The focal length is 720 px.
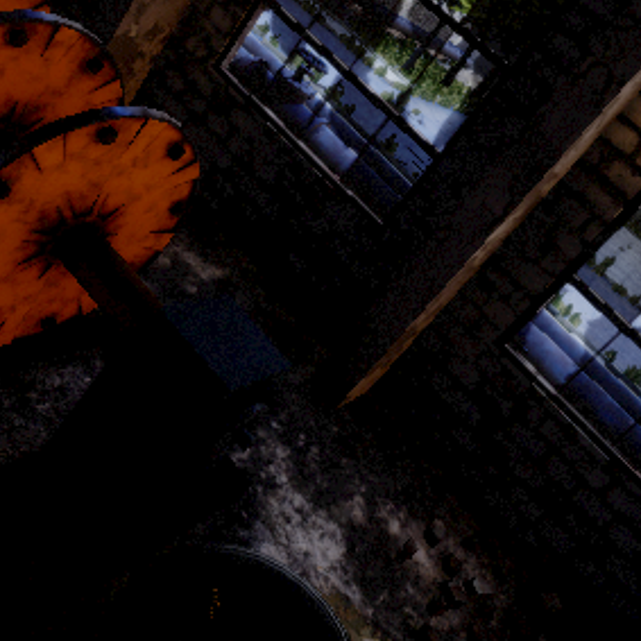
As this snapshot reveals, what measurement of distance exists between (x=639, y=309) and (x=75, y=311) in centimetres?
2234

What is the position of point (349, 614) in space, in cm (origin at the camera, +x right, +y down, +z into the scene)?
(23, 211, 542)

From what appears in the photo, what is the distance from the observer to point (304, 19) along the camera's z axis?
2605 cm

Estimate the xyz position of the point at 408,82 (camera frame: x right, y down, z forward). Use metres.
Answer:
(3.75, -10.05, 29.58)

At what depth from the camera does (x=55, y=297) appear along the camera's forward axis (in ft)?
16.5

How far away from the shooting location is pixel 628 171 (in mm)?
6343

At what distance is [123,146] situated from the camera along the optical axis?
168 inches

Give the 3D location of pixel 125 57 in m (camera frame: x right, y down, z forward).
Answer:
(-2.24, -3.07, 8.29)

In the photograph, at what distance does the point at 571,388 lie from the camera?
10.0 metres

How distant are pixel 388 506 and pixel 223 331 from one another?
3.30 m

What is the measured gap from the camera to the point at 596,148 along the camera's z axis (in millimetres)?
6439

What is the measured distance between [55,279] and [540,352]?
7.23m

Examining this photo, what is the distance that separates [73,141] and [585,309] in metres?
17.4

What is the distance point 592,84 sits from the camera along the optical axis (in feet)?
18.5

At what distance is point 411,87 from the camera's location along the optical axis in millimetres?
27336

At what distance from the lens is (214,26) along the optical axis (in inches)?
322

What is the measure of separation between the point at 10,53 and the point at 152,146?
0.99 m

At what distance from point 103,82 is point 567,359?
7530mm
